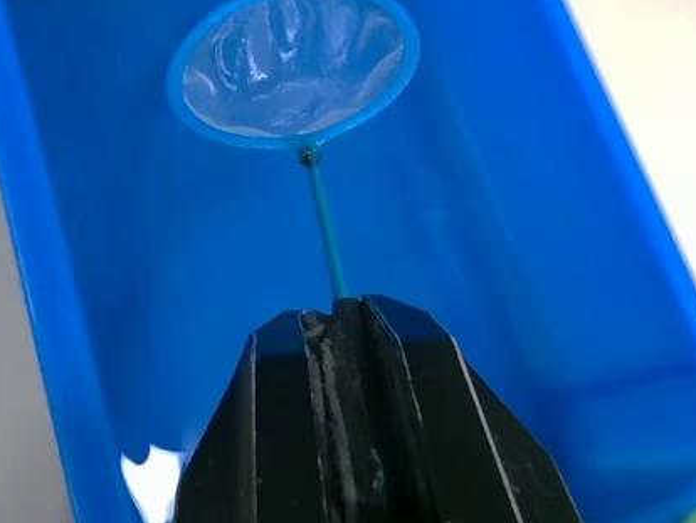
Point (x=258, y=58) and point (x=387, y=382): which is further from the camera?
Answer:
point (x=258, y=58)
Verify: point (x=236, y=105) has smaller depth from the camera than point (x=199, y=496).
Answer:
No
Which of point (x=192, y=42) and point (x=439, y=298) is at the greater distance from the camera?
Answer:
point (x=439, y=298)
